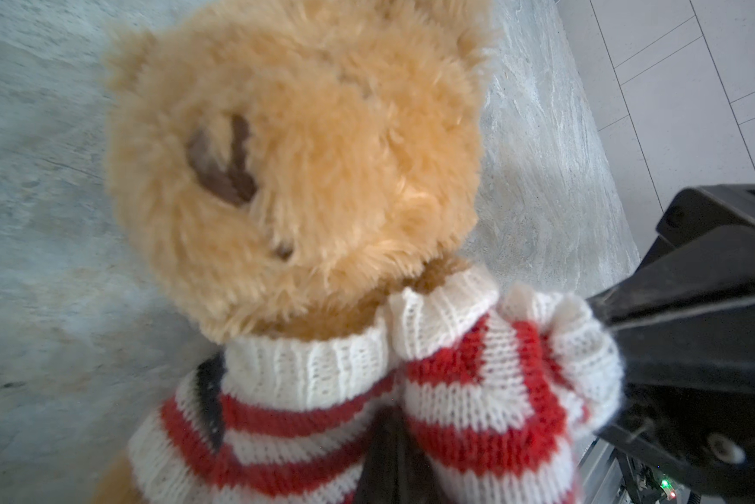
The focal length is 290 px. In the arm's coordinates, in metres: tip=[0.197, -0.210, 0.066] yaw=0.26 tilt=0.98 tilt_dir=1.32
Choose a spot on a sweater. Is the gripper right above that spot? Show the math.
Sweater: at (500, 377)
Going straight down, the gripper lands at: (392, 429)
Gap right in the picture ≈ 0.001 m
Gap up in the picture ≈ 0.015 m
Picture right, in the arm's axes = (cos(yaw), sin(yaw)) = (cos(0.26), sin(0.26)) = (0.966, 0.257)
Picture up, in the arm's axes = (-sin(yaw), cos(yaw)) = (-0.257, 0.966)
Move = gap right × picture right + gap up × picture up = 0.001 × (0.966, 0.257) + 0.015 × (-0.257, 0.966) = (-0.003, 0.015) m
Goal = tip + move = (0.197, -0.210) + (-0.003, 0.015) = (0.194, -0.195) m
Length of the move = √((-0.003)² + 0.015²) = 0.015 m
Lined up (within 0.02 m)? 0.015 < 0.02, so yes
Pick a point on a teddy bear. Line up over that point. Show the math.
Teddy bear: at (295, 135)
Going straight down, the gripper lands at: (392, 429)
Gap right in the picture ≈ -0.049 m
Gap up in the picture ≈ 0.063 m
Picture right, in the arm's axes = (cos(yaw), sin(yaw)) = (cos(0.26), sin(0.26)) = (0.966, 0.257)
Picture up, in the arm's axes = (-sin(yaw), cos(yaw)) = (-0.257, 0.966)
Move = gap right × picture right + gap up × picture up = -0.049 × (0.966, 0.257) + 0.063 × (-0.257, 0.966) = (-0.064, 0.048) m
Goal = tip + move = (0.197, -0.210) + (-0.064, 0.048) = (0.133, -0.162) m
Length of the move = √((-0.064)² + 0.048²) = 0.080 m
Lined up before moving (within 0.02 m)? 0.080 ≥ 0.02, so no
